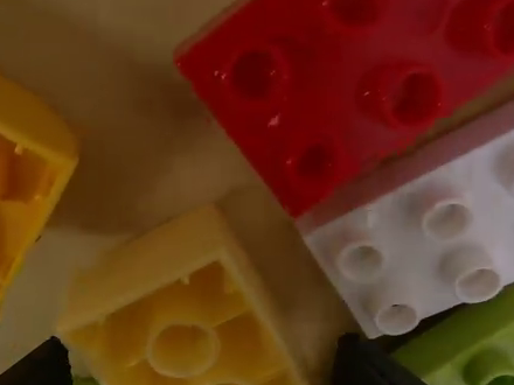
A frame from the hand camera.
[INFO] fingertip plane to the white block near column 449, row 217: 0.2 in.
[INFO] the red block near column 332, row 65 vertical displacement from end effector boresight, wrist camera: Up 2.4 in.
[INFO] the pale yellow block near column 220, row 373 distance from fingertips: 0.3 in.
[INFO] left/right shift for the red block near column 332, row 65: Right 0.8 in.
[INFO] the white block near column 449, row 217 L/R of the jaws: Right.
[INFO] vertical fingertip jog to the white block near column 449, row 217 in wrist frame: Up 1.2 in.
